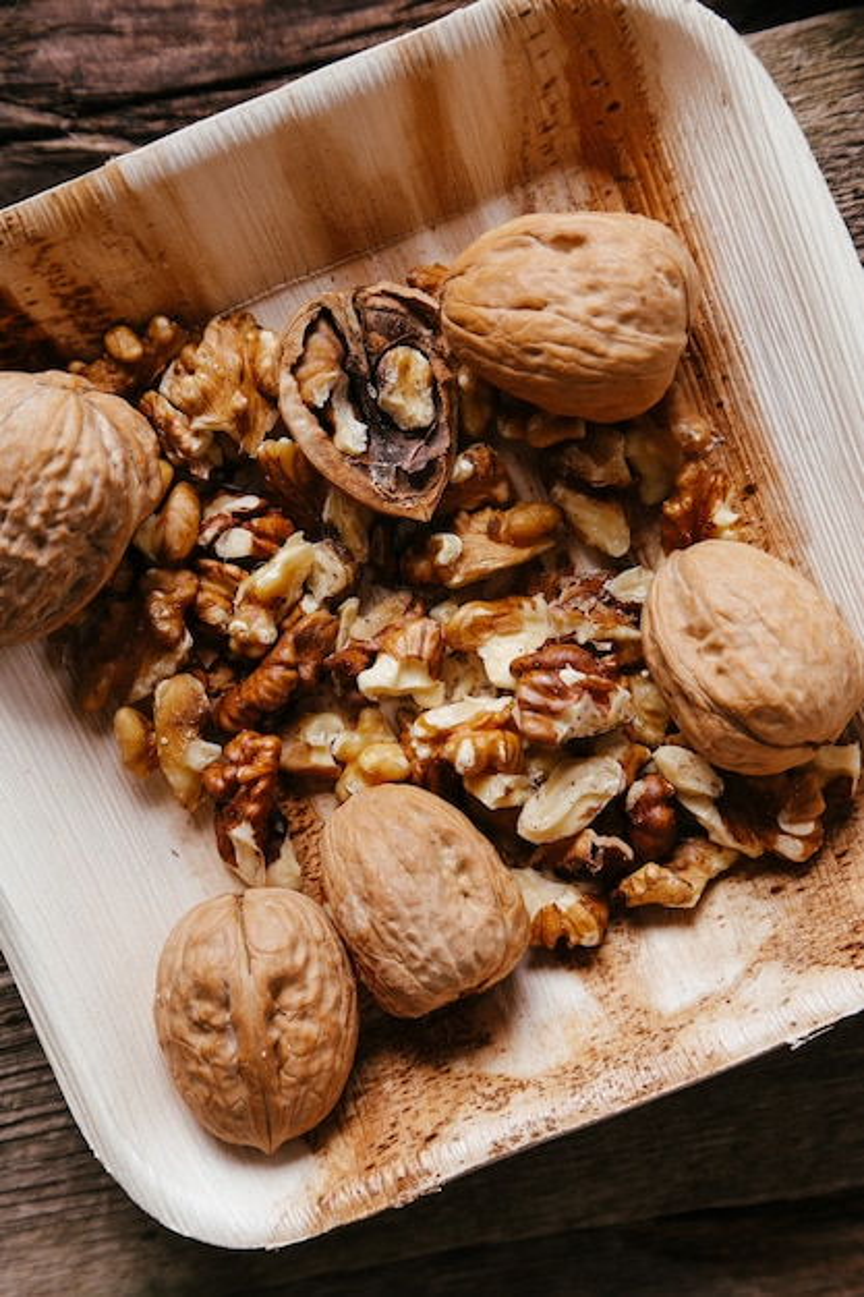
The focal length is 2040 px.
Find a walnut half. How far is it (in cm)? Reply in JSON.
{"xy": [373, 396], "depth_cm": 34.2}
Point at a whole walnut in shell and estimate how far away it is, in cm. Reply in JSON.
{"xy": [574, 311], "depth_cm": 32.4}
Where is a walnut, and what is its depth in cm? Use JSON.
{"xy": [257, 1016], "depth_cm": 32.3}
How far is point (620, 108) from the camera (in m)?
0.340
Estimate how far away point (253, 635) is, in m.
0.341
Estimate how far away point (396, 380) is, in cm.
34.0
